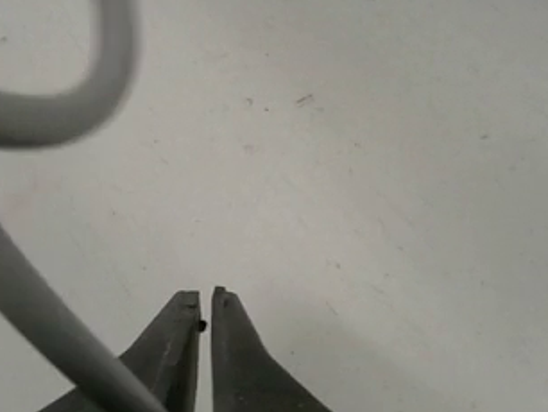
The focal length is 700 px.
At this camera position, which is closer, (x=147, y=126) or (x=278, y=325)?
(x=278, y=325)

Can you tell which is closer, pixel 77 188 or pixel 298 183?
pixel 298 183

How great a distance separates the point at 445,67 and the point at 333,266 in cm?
7.3

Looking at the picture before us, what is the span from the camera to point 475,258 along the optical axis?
18.9cm

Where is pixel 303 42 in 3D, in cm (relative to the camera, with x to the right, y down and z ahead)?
(1.0, -5.6, 24.3)

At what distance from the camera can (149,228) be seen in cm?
22.4

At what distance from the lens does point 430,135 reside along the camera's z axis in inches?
8.30

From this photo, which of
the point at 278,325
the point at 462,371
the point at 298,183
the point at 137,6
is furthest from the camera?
the point at 137,6

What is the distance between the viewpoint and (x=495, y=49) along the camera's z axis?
219 mm

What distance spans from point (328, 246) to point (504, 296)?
0.162 ft

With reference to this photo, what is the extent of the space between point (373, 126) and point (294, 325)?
0.220ft

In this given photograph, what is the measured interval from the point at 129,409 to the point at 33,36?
9.50 inches

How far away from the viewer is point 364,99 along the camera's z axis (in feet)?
0.736

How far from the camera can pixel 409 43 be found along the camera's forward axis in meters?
0.230

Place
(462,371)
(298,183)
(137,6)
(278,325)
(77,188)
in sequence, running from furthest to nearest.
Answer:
(137,6) > (77,188) > (298,183) > (278,325) > (462,371)

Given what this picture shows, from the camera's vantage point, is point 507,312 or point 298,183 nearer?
point 507,312

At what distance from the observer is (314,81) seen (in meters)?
0.234

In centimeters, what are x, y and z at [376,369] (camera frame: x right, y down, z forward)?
(2.6, 4.2, 18.2)

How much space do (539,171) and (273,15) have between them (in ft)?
0.360

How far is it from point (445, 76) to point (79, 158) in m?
0.127

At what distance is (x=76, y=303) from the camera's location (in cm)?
21.8

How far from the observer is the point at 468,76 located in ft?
0.713

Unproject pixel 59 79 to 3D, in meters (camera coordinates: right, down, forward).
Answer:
(-0.083, -0.049, 0.271)
